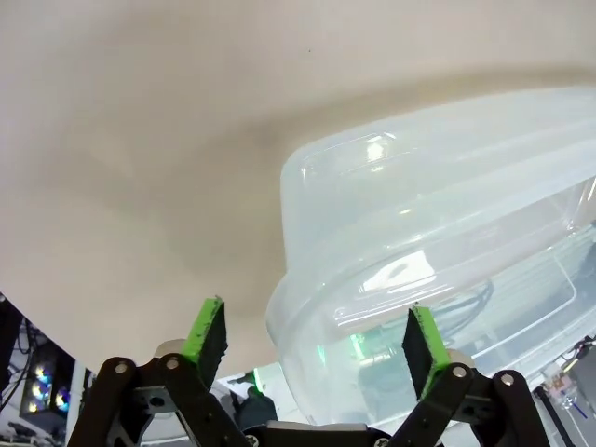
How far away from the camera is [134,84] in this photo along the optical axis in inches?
5.07

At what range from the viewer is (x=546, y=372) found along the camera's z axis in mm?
794

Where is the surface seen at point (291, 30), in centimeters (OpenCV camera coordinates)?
(-0.3, -8.7, 13.0)

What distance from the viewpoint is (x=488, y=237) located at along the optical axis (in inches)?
9.68

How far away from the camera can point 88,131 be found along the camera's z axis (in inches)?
5.33

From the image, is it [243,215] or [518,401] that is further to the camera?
[243,215]

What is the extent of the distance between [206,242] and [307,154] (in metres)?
0.077

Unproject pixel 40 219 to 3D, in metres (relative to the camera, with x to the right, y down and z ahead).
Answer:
(-0.148, -0.005, 0.154)

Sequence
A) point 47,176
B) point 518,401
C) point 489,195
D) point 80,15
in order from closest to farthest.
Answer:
1. point 518,401
2. point 80,15
3. point 47,176
4. point 489,195

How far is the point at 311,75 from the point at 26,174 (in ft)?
0.515

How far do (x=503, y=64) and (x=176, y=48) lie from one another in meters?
0.177

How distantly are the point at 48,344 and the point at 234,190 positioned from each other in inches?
73.85

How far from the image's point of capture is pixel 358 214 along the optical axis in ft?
0.661

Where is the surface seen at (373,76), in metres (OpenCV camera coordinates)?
(0.037, -0.074, 0.151)

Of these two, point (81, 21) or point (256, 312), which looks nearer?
point (81, 21)

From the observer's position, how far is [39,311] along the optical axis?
0.643 ft

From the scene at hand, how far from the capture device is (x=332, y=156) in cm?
17.4

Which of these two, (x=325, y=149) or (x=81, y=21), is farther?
(x=325, y=149)

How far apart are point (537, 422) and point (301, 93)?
6.23 inches

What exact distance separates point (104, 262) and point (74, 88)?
0.106 meters

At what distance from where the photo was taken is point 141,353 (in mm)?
244

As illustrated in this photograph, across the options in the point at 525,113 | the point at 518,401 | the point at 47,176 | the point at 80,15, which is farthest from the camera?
the point at 525,113

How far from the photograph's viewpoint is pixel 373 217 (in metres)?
0.204
